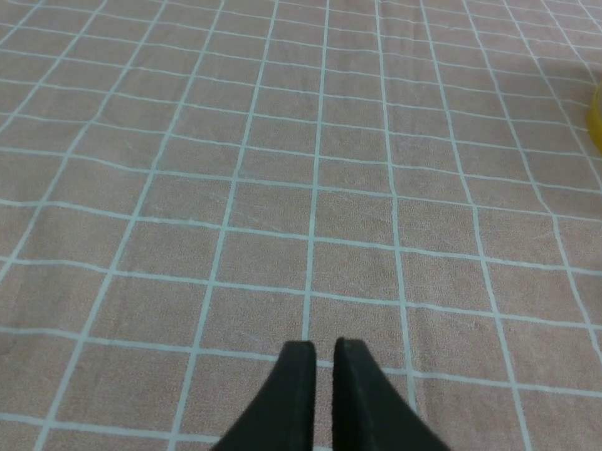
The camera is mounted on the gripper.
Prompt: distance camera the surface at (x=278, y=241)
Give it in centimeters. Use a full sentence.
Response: The surface at (x=278, y=241) has a depth from the camera of 31cm.

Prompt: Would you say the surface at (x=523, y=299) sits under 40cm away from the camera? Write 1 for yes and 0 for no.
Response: 1

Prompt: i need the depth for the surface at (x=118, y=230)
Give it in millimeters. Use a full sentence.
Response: The camera is separated from the surface at (x=118, y=230) by 304mm.

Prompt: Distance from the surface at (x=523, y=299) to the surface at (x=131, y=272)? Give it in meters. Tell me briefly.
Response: Straight-line distance, the surface at (x=131, y=272) to the surface at (x=523, y=299): 0.21m.

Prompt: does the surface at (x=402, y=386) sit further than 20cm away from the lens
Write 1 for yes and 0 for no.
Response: 1

